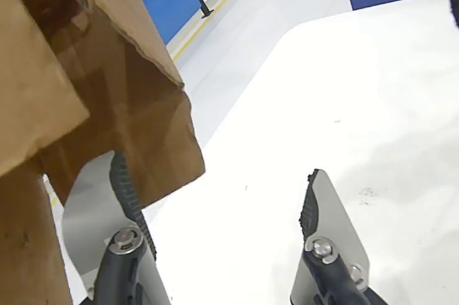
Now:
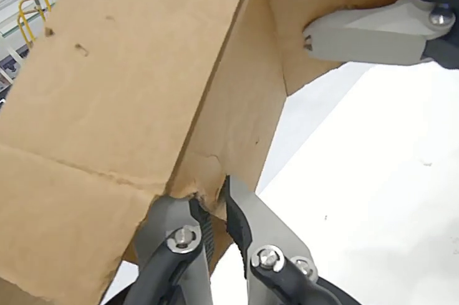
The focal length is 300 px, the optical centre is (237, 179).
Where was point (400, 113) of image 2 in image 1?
[312, 74]
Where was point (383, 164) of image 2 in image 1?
[298, 126]
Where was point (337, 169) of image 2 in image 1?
[256, 137]
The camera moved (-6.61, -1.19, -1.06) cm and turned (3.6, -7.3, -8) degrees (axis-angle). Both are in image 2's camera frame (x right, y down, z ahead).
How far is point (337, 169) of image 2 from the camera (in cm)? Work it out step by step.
In image 1: (256, 137)
Lens distortion: small
With the camera's turn undone = (256, 137) rotated by (-3.6, 7.3, 8) degrees = (299, 161)
Shift in x = 299 - 337 = -38 px
Pixels from centre = 299 - 237 = 62 px
Depth = (focal length * move right - pixels from centre * move ahead) / shift = (300 * (-6.61) - 62 * (-1.06)) / (-38) = (-1983 - (-65.72)) / (-38) = -1917.28 / (-38) = 50.5 cm
